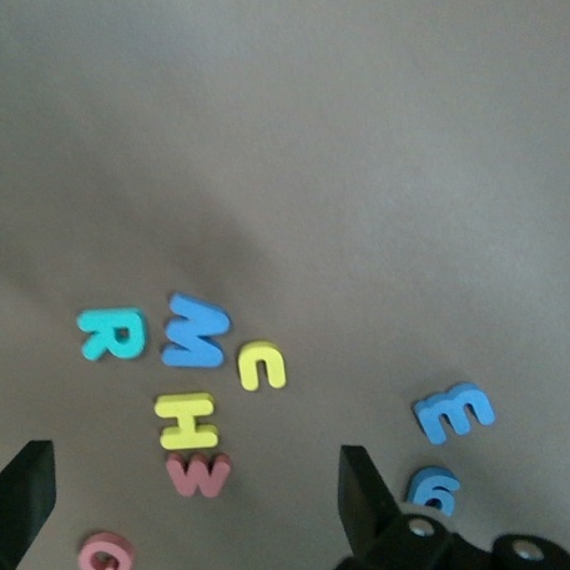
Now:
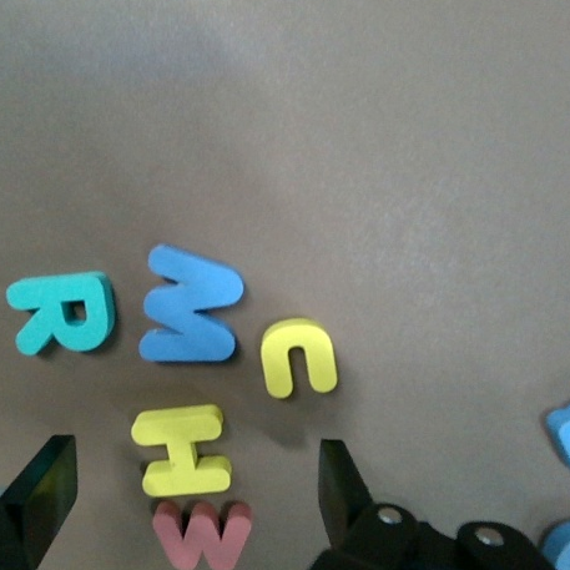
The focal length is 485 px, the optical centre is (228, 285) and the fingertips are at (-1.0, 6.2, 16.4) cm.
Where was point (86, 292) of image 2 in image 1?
[130, 322]
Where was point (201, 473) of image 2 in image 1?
[198, 435]
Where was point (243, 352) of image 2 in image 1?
[227, 360]
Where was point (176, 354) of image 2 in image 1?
[185, 362]
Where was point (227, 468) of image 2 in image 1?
[215, 432]
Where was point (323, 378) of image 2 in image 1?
[277, 379]
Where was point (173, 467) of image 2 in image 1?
[181, 431]
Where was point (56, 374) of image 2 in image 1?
[108, 372]
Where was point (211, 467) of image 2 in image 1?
[205, 431]
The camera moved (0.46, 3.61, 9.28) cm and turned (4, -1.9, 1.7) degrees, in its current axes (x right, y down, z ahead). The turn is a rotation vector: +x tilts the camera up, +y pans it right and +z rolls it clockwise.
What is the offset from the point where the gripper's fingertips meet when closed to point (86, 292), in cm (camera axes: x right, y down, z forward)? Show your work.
Same point in image 1: (130, 322)
Lens distortion: small
With the camera's turn undone = (130, 322) rotated by (-4, 1.9, -1.7) degrees = (148, 359)
Disparity in y = 359 - 292 = 67 px
Pixels from centre = 359 - 285 = 74 px
Depth = (focal length × move down - pixels from centre × move ahead) / disparity = (485 × 3.61 - 74 × 9.28) / 67 = (1750.85 - 686.72) / 67 = 1064.13 / 67 = 15.9 cm
Right of the camera = (x - centre x) × depth / focal length = (86 - 228) × 15.9 / 485 = -4.7 cm
Down from the camera = (y - centre y) × depth / focal length = (292 - 285) × 15.9 / 485 = 0.2 cm
From the fingertips = (right, down, depth) - fingertips = (-4.7, 0.2, 15.9) - (-1.0, 6.2, 16.4) = (-3.7, -6.0, -0.5) cm
If I closed now, would that point be between the fingertips? no
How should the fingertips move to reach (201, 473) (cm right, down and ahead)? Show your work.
Same point in image 1: (198, 435)
Lens distortion: small
With the camera's turn undone = (198, 435) rotated by (-4, 1.9, -1.7) degrees = (219, 473)
Disparity in x = 219 - 201 = 18 px
Pixels from centre = 219 - 228 = -9 px
Depth = (focal length × move right - pixels from centre × move ahead) / disparity = (485 × 0.46 - (-9) × 9.28) / 18 = (223.1 - (-83.52)) / 18 = 306.62 / 18 = 17.0 cm
Right of the camera = (x - centre x) × depth / focal length = (201 - 228) × 17.0 / 485 = -0.9 cm
Down from the camera = (y - centre y) × depth / focal length = (473 - 285) × 17.0 / 485 = 6.6 cm
From the fingertips = (right, down, depth) - fingertips = (-0.9, 6.6, 17.0) - (-1.0, 6.2, 16.4) = (0.1, 0.4, 0.6) cm
If I closed now, would that point be between the fingertips? maybe
